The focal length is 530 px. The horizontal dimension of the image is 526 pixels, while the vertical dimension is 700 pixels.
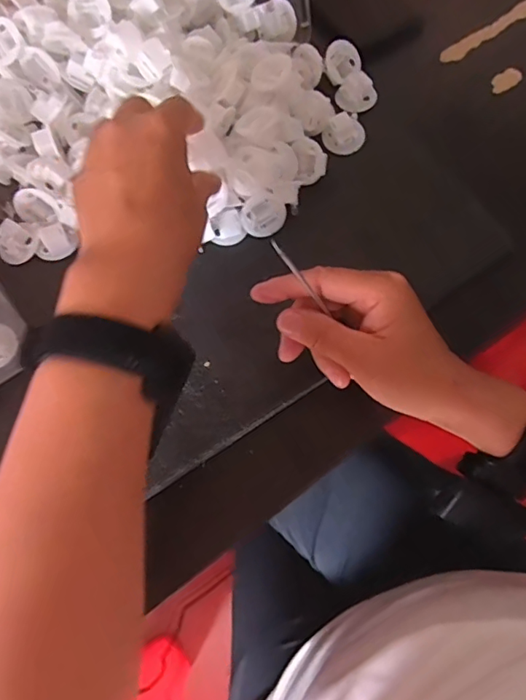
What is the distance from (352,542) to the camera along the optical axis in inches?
17.98

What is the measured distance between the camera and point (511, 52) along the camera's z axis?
0.475m

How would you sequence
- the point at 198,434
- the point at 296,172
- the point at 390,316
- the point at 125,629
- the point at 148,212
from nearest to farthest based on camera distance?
the point at 125,629 < the point at 148,212 < the point at 390,316 < the point at 198,434 < the point at 296,172

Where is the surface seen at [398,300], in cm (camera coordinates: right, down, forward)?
(7.8, -2.9, 30.4)

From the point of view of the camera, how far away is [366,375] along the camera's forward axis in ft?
1.011

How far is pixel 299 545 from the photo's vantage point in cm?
49.0

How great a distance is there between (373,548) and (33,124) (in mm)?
445

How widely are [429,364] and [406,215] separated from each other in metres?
0.135

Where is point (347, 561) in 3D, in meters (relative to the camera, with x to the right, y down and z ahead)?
(0.074, 0.185, 0.460)

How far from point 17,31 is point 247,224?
228 mm

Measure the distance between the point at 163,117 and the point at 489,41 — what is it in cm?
35.9

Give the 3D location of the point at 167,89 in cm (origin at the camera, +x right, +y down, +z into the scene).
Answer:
(-7.1, -19.4, 39.2)

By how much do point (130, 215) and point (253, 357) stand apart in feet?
0.467

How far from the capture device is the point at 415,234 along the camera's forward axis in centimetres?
38.8

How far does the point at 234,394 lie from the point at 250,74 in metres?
0.246

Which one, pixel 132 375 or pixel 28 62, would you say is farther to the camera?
pixel 28 62

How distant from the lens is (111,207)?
10.06 inches

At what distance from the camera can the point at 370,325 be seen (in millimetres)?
306

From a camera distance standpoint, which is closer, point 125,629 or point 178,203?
point 125,629

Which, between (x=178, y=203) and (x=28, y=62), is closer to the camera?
(x=178, y=203)

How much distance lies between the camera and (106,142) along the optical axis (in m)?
0.274

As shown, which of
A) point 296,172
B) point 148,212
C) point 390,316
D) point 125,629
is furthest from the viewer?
point 296,172

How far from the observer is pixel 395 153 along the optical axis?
0.404 meters
